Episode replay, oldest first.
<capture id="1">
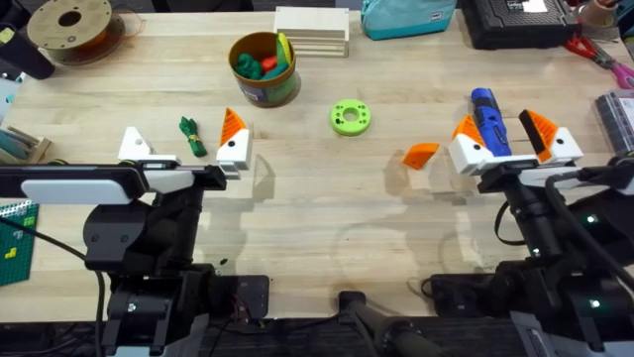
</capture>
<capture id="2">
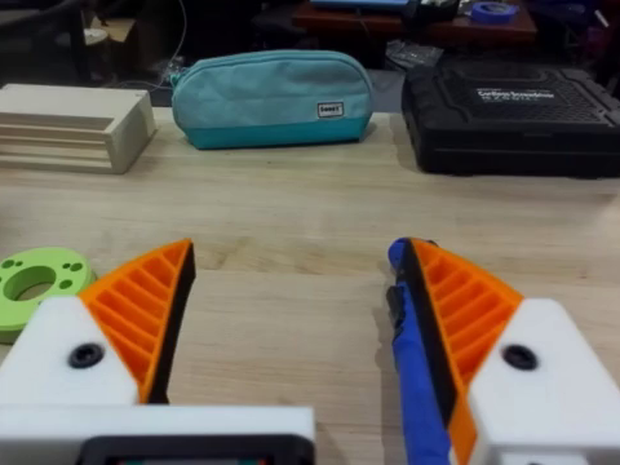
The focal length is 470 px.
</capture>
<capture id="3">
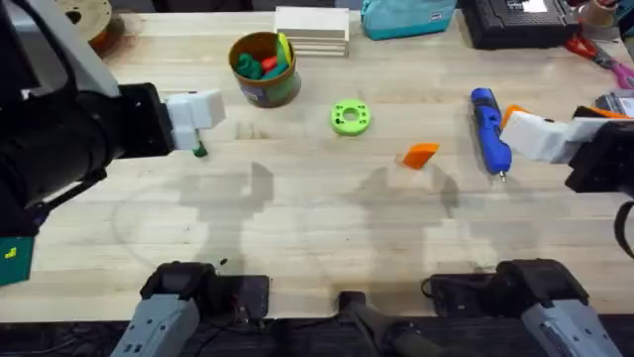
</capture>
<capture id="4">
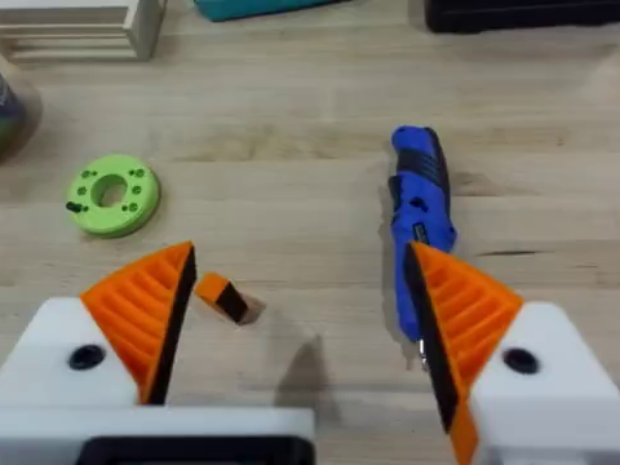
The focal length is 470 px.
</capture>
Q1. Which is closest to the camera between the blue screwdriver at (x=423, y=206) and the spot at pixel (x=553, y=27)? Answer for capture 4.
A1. blue screwdriver at (x=423, y=206)

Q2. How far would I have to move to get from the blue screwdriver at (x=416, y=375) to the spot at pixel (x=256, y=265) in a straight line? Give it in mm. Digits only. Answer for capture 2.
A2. 177

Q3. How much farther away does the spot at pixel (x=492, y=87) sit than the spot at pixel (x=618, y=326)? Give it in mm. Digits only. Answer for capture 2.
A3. 189

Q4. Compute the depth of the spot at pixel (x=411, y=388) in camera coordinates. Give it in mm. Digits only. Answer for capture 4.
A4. 396

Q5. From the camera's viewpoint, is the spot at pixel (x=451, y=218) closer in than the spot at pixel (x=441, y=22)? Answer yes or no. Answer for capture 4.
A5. yes

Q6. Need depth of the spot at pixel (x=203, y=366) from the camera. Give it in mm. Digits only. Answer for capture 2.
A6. 330

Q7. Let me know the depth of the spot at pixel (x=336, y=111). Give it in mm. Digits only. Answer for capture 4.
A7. 508

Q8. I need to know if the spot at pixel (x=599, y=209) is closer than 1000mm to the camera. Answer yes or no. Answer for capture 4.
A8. yes

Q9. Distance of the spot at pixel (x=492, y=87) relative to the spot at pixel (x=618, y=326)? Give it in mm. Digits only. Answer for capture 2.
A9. 306

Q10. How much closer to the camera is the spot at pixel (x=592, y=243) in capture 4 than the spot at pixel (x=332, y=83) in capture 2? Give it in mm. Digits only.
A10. 114

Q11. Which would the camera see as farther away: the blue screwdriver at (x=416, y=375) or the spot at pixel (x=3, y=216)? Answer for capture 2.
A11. spot at pixel (x=3, y=216)

